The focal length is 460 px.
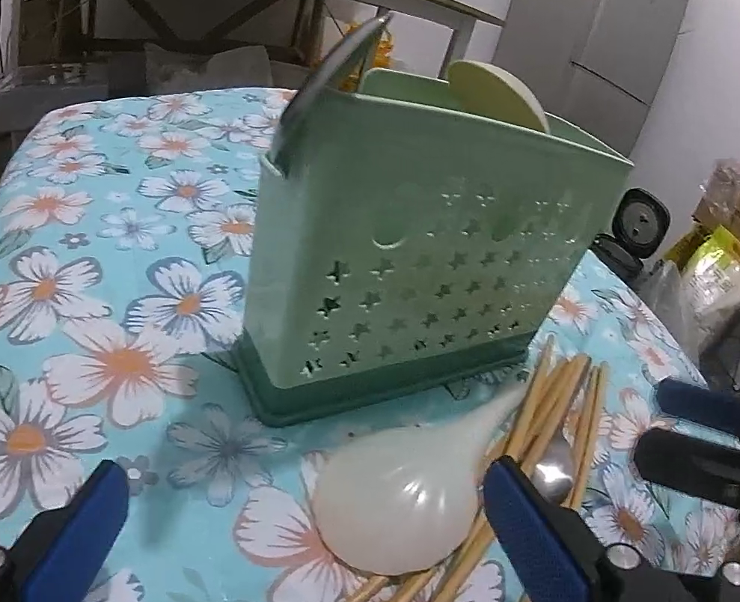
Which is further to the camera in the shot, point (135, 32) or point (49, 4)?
point (135, 32)

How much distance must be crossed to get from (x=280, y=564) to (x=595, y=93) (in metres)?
2.198

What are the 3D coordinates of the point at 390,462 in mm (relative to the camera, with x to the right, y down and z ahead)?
(10, 67, 185)

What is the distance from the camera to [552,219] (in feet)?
0.653

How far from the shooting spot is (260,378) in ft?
0.641

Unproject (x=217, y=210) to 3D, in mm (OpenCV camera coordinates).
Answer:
(-106, -65, 310)

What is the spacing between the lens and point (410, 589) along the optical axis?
0.477 ft

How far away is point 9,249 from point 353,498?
23.6cm

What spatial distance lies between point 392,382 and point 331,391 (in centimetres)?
3.4

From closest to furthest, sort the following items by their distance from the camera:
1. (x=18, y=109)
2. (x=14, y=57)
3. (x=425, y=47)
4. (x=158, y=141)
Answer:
(x=158, y=141), (x=18, y=109), (x=14, y=57), (x=425, y=47)

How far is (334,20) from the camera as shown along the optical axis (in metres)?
1.755

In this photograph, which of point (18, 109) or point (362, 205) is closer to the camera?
point (362, 205)

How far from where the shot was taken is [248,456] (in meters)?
0.174

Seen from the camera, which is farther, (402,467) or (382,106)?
(402,467)

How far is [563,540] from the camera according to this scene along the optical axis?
77mm

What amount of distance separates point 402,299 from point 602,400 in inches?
7.13

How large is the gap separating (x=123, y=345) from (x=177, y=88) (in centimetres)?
106.1

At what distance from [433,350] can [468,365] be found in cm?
4.1

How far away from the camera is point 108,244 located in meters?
0.243

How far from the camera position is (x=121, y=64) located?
1.209 meters

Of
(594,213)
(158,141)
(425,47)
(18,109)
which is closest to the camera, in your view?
(594,213)

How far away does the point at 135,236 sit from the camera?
259 mm

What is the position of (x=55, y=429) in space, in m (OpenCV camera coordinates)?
(-0.123, 0.049, 0.145)
